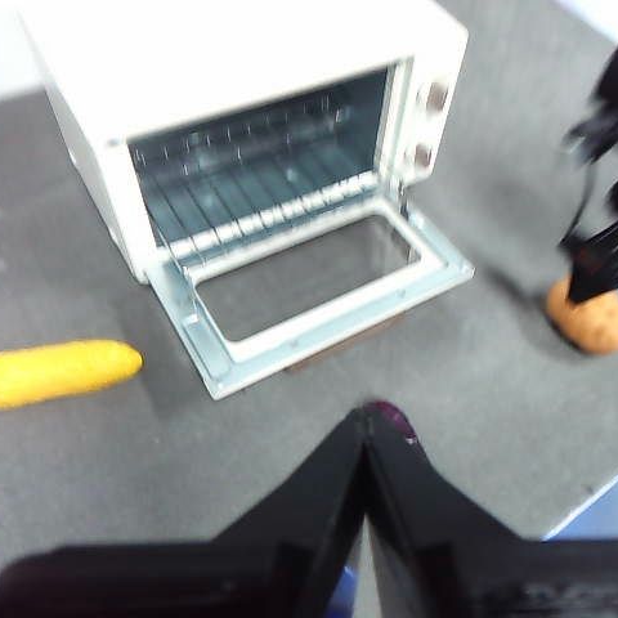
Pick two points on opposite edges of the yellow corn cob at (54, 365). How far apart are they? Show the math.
Physical span ≈ 4.5 cm
Edges: (50, 345), (60, 395)
Span in pixels = √((60 − 50)² + (395 − 345)²) = 51 px
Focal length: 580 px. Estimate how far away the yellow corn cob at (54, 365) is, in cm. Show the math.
Depth = focal length × physical span ÷ span in pixels = 580 × 4.5 ÷ 51 = 51.2 cm
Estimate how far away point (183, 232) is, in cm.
58.8
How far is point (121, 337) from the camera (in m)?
0.57
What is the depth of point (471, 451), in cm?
54.1
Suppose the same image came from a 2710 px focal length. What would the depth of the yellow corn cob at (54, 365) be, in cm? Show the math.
Depth = focal length × physical span ÷ span in pixels = 2710 × 4.5 ÷ 51 = 239.1 cm
